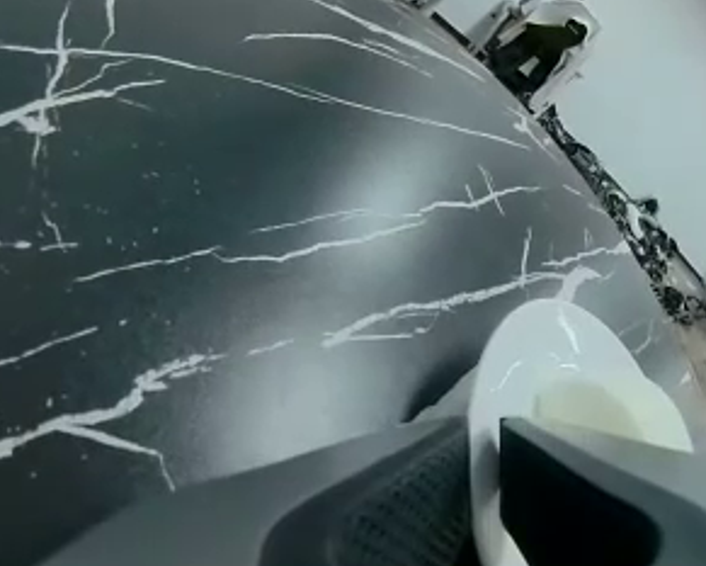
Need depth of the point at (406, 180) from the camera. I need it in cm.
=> 21
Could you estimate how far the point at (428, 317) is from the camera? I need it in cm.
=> 16
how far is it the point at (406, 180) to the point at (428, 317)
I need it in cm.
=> 9
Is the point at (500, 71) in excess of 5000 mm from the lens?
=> No
